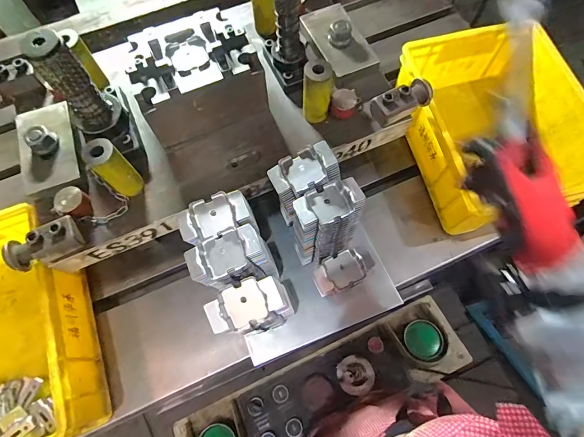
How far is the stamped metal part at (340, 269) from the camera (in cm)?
53.9
